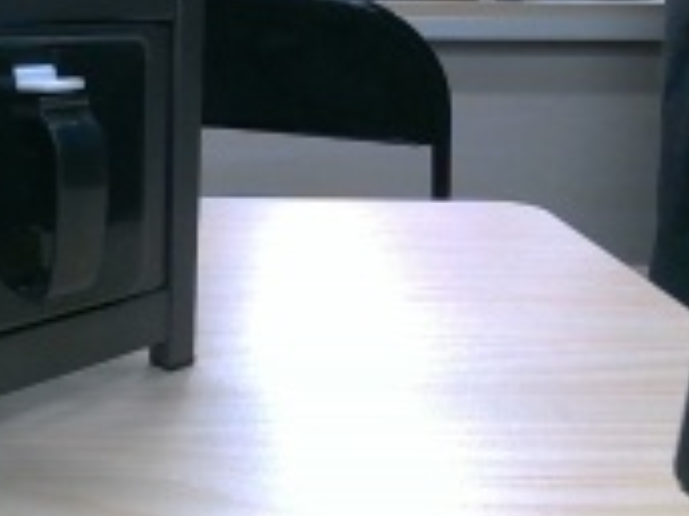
viewer distance to the spot at x=247, y=211:
536mm.
the spot at x=356, y=159 or the spot at x=263, y=384 in front:
The spot at x=263, y=384.
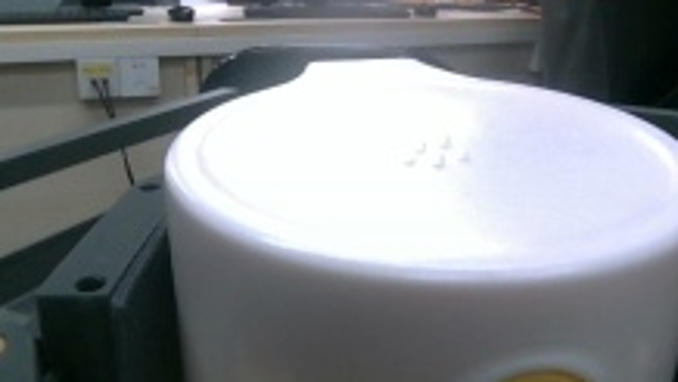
viewer distance to the spot at x=244, y=225:
63mm.
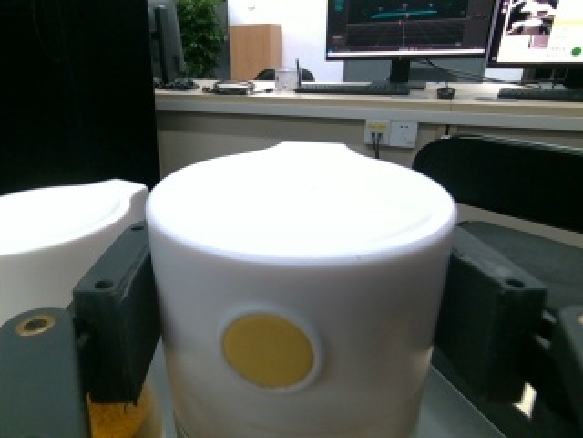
viewer distance to the spot at x=230, y=141:
1622mm.
